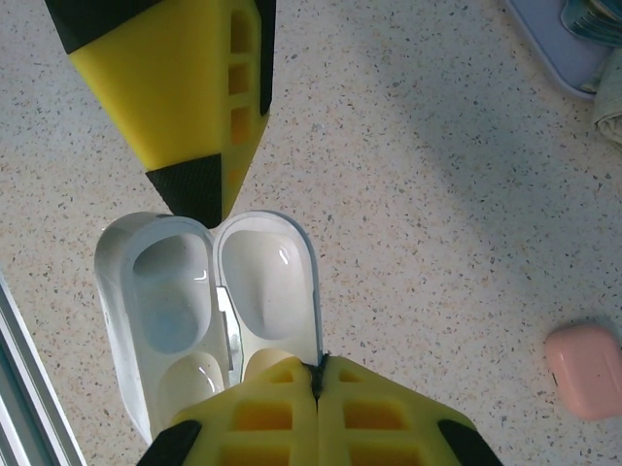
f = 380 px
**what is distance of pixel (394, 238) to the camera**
286 mm

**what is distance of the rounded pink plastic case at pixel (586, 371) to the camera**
246 mm

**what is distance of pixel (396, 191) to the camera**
290 mm

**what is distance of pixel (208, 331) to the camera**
85 mm

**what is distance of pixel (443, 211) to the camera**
285 mm

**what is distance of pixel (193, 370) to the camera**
84 mm

